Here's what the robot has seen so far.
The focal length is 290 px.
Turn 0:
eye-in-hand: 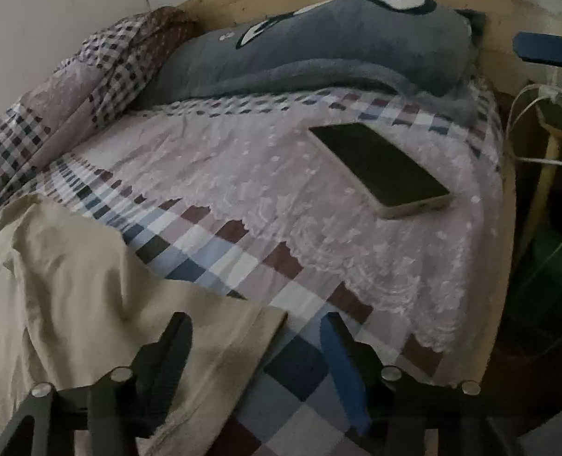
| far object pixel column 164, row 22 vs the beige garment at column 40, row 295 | Pixel column 164, row 22 |
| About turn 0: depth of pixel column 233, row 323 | 131 mm |
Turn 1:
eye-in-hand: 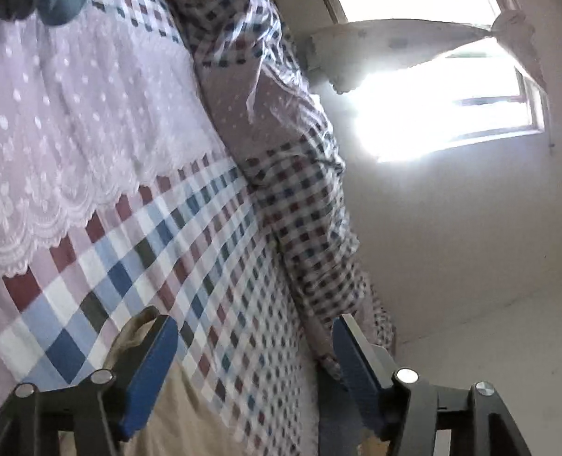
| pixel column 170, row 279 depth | 279 mm |
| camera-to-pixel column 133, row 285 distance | 216 mm |
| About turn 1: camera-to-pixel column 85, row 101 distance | 197 mm |
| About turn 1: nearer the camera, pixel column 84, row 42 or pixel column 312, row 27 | Pixel column 84, row 42 |
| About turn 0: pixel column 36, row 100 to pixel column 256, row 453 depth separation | 468 mm |
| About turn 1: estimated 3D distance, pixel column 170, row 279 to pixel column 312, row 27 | 1171 mm |
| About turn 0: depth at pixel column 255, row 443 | 87 mm |
